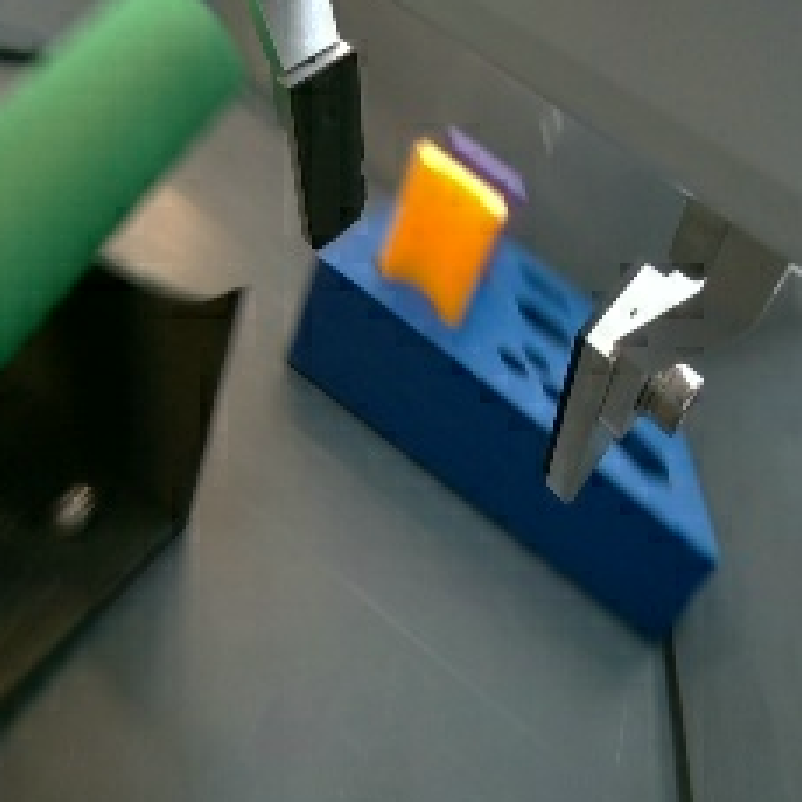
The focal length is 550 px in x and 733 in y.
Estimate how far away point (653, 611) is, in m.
0.283
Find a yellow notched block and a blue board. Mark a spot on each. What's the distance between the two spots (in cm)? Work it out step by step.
Yellow notched block: at (446, 222), depth ≈ 28.2 cm
Blue board: at (474, 404), depth ≈ 27.3 cm
Difference across the image ≈ 7.2 cm
Depth difference = 28.2 - 27.3 = 0.9 cm
Total distance = √(difference across the image² + depth difference²) = √(7.2² + 0.9²) = 7.3 cm
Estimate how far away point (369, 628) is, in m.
0.208
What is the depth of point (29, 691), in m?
0.143
